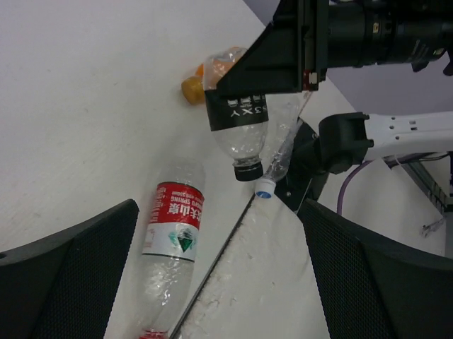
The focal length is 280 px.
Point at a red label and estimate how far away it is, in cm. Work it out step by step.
Position in the image: (178, 203)
Endpoints: (154, 201), (201, 209)
Span in pixels = sqrt((201 - 154)^2 + (209 - 201)^2) = 48 px
Physical span: about 5.9 cm
Distance = focal length * physical span / span in pixels = 280 * 5.9 / 48 = 34.4 cm
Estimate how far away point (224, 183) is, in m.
0.445
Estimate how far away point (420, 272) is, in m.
0.060
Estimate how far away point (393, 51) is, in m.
0.240
